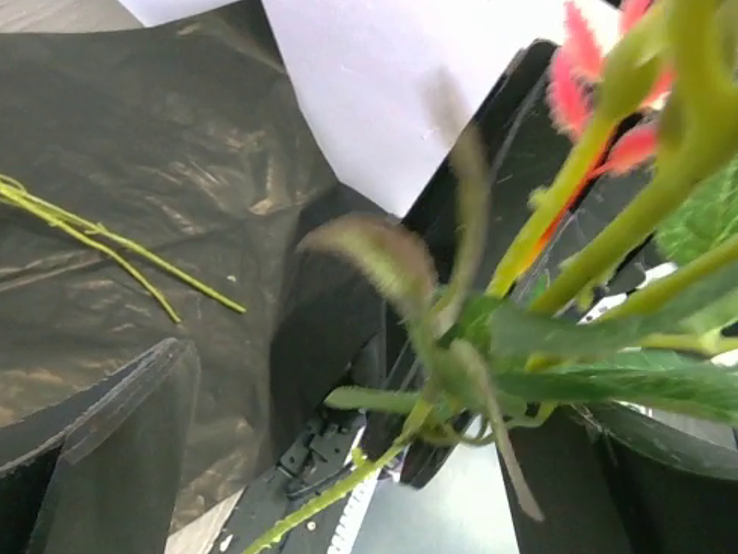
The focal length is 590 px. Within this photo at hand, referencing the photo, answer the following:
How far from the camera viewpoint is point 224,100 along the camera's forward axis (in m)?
0.728

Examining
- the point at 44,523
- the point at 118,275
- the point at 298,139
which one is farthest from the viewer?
the point at 298,139

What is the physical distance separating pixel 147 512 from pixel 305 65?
724 mm

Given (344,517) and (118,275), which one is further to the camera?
(344,517)

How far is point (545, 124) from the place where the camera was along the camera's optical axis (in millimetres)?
178

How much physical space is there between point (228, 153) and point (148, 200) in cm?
12.9

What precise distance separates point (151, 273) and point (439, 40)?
16.25 inches

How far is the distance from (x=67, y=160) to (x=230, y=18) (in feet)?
0.927

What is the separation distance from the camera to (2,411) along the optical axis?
454 millimetres

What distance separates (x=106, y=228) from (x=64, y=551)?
0.550 m

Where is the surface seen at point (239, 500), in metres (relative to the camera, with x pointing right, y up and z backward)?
(-0.121, -0.207, -0.545)

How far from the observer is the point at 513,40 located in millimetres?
653

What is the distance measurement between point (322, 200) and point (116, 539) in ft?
2.258

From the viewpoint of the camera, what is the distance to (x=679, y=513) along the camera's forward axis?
0.063 m

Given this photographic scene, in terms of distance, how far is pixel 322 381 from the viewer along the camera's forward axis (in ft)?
2.090

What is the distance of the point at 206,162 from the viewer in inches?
27.09

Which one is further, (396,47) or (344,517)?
(396,47)

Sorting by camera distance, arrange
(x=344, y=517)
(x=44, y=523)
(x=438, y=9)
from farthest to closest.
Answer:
(x=438, y=9) > (x=344, y=517) > (x=44, y=523)

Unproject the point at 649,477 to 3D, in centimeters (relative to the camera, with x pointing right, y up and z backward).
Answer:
(3.3, -2.4, -7.0)

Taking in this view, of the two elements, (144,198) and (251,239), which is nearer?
(144,198)

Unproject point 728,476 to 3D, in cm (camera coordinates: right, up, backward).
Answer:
(3.8, -2.1, -6.2)

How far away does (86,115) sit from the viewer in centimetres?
62.1

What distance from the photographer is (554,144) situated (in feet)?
0.592
